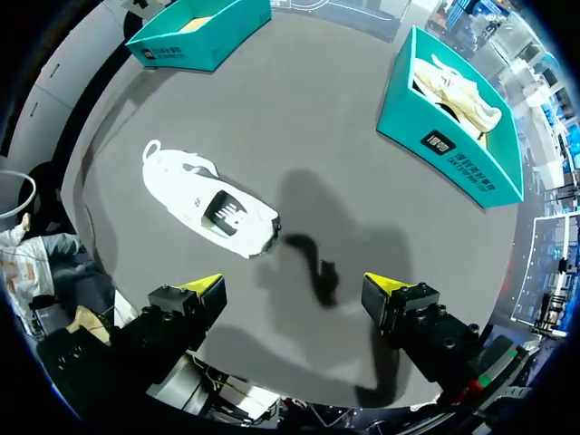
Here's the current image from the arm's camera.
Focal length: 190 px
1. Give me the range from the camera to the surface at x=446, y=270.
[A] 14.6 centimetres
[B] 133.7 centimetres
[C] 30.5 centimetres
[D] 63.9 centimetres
[C] 30.5 centimetres
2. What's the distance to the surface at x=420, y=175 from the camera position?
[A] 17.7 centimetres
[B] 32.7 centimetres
[B] 32.7 centimetres
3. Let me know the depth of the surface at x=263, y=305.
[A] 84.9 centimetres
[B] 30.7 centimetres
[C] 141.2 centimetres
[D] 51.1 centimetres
[B] 30.7 centimetres
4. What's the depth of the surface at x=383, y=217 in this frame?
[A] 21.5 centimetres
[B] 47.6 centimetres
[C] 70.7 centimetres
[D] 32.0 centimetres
[D] 32.0 centimetres
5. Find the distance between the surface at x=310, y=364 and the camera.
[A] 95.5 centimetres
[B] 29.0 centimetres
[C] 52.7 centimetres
[B] 29.0 centimetres
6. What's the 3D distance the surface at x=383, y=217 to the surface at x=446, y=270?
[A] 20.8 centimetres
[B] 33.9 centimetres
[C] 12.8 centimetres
[A] 20.8 centimetres
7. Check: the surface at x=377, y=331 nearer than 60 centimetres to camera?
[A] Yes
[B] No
[A] Yes
